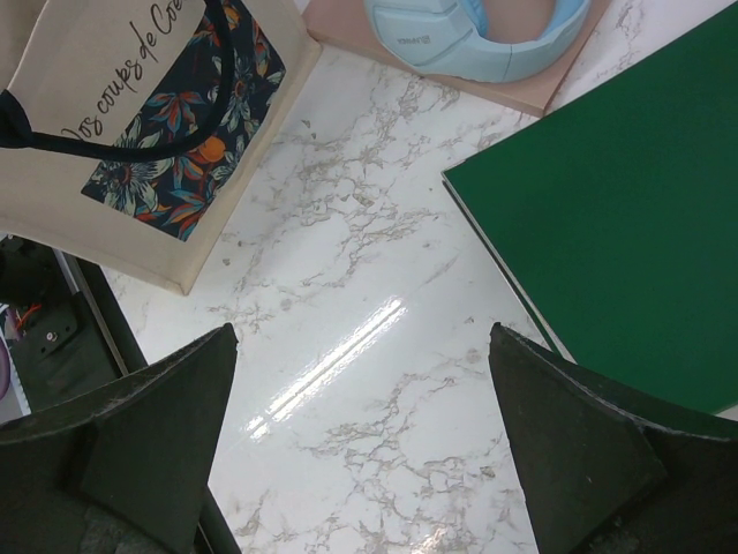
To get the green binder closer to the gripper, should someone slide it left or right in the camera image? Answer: left
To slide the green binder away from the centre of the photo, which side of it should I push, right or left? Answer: left
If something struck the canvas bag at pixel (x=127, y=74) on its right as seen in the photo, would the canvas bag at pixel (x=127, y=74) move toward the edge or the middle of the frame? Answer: the edge
